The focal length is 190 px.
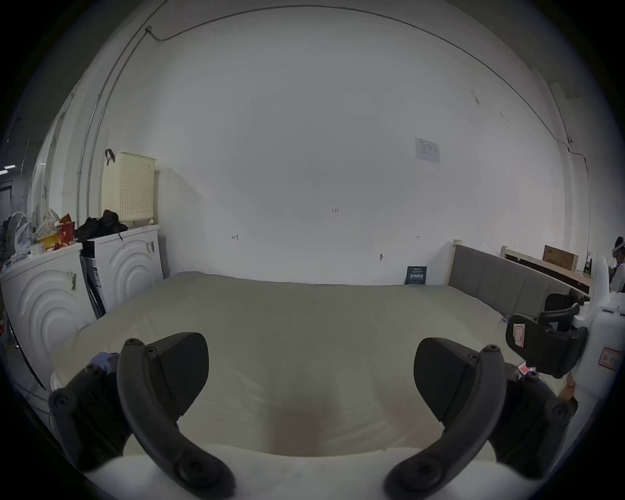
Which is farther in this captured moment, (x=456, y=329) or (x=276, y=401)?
(x=456, y=329)

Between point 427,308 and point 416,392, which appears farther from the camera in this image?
point 427,308

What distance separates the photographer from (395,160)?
1.06 metres

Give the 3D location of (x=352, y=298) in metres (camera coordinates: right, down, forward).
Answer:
(0.215, 0.256, 0.966)

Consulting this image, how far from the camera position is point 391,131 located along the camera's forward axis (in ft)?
3.31

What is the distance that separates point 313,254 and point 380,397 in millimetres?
911

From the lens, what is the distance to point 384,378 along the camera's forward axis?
0.42 metres

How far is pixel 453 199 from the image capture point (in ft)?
3.64

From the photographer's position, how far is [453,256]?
1.13 m

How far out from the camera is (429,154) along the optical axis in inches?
41.01

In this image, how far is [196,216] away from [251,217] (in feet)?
1.40

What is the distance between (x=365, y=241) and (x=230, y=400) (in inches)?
42.93

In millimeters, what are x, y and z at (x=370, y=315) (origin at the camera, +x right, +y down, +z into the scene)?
(264, 294, 784)

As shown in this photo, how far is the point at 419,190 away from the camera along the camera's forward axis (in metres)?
1.10

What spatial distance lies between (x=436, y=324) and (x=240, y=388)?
80.1 cm

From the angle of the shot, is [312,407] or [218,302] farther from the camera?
[218,302]

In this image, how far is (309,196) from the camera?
3.621ft

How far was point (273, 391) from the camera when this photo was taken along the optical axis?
1.233ft

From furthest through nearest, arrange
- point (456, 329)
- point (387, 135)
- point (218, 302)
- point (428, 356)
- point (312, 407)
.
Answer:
point (387, 135)
point (218, 302)
point (456, 329)
point (312, 407)
point (428, 356)

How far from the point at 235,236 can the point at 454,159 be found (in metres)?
1.73

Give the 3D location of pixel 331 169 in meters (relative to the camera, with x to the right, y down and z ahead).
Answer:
(0.116, -0.507, 1.069)

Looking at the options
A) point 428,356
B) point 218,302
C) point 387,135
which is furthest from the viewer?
point 387,135

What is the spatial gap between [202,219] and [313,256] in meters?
0.80
